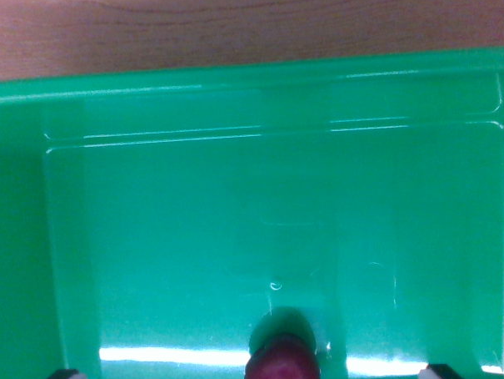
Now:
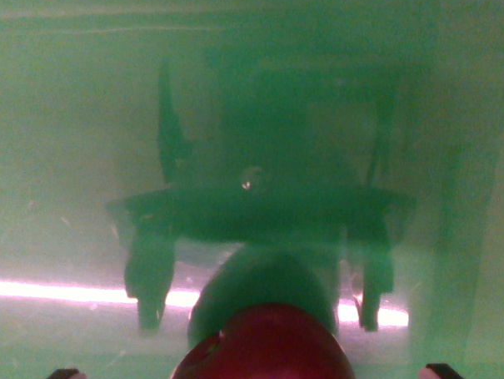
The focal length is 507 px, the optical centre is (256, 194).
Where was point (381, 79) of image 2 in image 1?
[321, 244]
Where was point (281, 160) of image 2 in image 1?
[285, 275]
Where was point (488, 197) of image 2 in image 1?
[368, 288]
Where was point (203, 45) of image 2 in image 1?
[254, 234]
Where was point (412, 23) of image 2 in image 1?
[331, 224]
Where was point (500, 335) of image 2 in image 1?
[381, 345]
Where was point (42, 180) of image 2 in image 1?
[191, 287]
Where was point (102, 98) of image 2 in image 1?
[215, 255]
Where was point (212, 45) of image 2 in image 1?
[257, 234]
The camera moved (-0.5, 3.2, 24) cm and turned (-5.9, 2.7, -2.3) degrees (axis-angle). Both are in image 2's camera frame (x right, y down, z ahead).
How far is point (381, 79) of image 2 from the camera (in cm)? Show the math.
In image 1: (321, 244)
Lens distortion: small
Corrected for the turn = (321, 244) rotated by (5.9, -2.7, 2.3) degrees = (296, 194)
Disparity in y = 194 − 79 = 115 px
Pixels from centre = 194 − 194 = 0 px
Depth = (focal length × move down − pixels from centre × move ahead) / disparity = (507 × 3.2 − 0 × 24) / 115 = (1622.4 − 0) / 115 = 1622.4 / 115 = 14.1 cm
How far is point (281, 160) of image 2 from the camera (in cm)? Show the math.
In image 1: (285, 275)
Lens distortion: small
Corrected for the turn = (285, 275) rotated by (5.9, -2.7, 2.3) degrees = (259, 223)
Disparity in y = 223 − 160 = 63 px
Pixels from centre = 223 − 194 = 29 px
Depth = (focal length × move down − pixels from centre × move ahead) / disparity = (507 × 3.2 − 29 × 24) / 63 = (1622.4 − 696) / 63 = 926.4 / 63 = 14.7 cm
